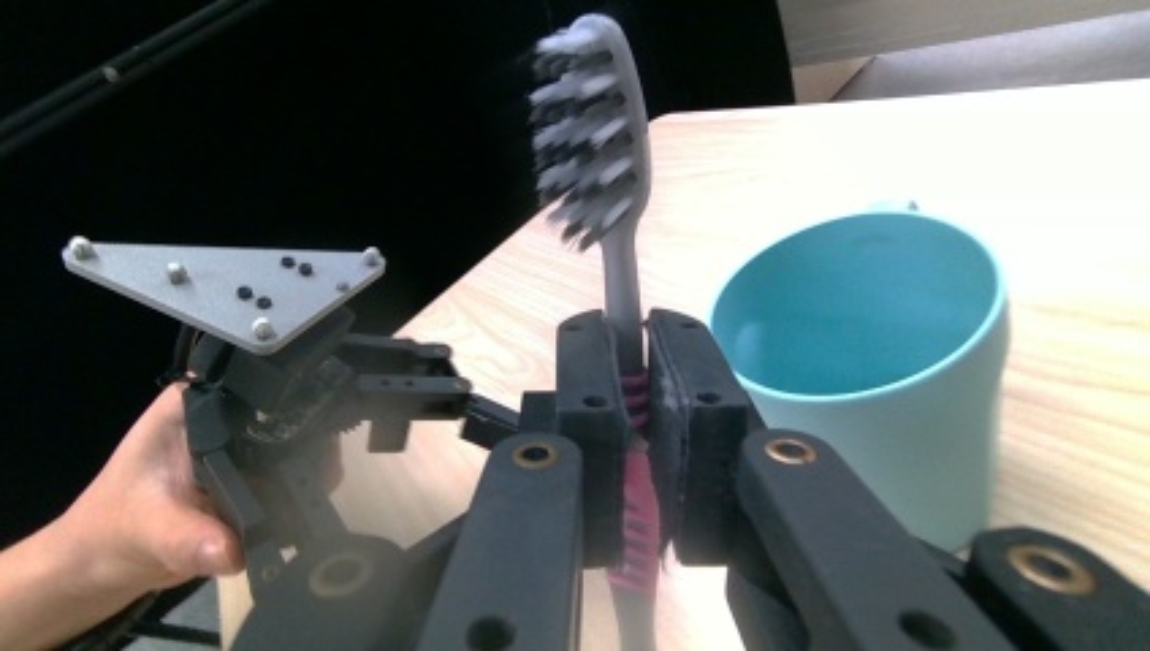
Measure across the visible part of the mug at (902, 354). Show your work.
Physical size ≈ 9.1 cm
Edges: (763, 251), (994, 422)
Apparent size = √((994 - 763)² + (422 - 251)²) = 287 px
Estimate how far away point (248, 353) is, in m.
0.21
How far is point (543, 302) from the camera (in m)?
0.49
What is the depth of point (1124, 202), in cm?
28.4
